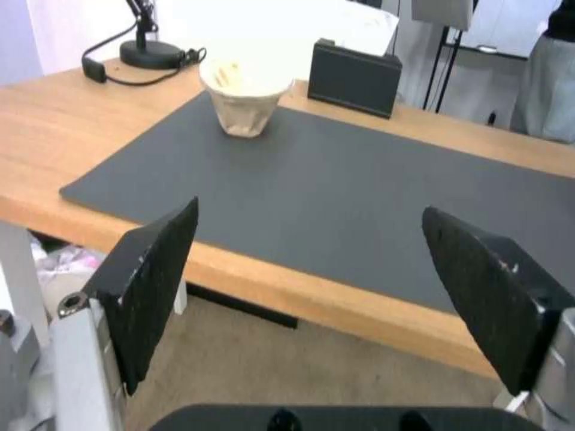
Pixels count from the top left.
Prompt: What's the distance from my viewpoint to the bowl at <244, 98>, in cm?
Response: That's 38.0 centimeters.

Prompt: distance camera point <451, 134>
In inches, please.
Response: It's 25.5 inches away.

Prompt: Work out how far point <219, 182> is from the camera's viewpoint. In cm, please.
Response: 34.9 centimeters, roughly.

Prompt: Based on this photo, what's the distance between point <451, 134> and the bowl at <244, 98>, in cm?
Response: About 50.0 centimeters.

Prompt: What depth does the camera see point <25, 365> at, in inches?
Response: 2.9 inches from the camera.

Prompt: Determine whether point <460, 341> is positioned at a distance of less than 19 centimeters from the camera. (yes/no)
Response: no

